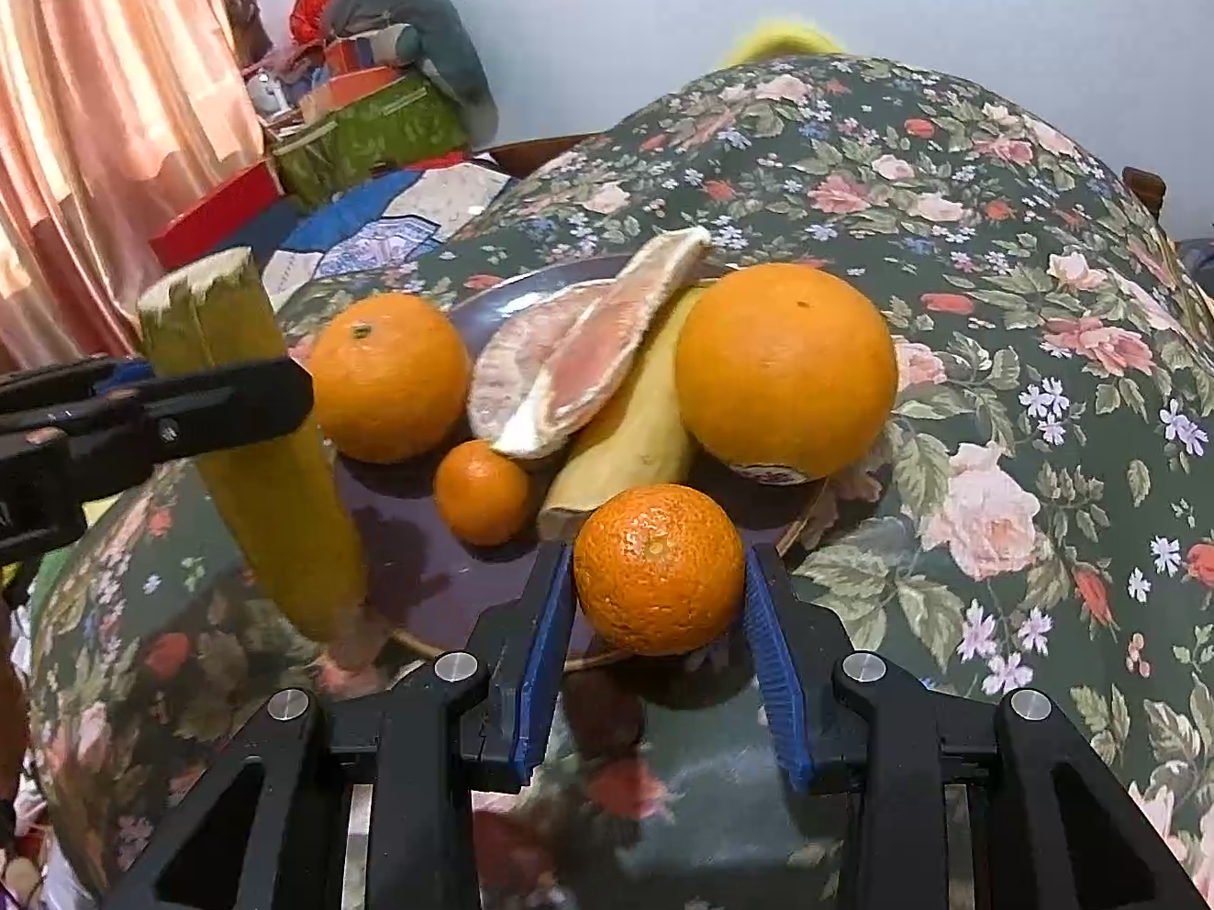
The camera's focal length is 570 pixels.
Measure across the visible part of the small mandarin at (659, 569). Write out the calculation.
Real size ≈ 3.6 cm
Opposite edges: (652, 485), (668, 656)
Apparent size = √((668 − 652)² + (656 − 485)²) = 172 px
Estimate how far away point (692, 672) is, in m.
0.139
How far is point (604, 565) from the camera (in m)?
0.108
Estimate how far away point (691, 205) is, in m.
0.379
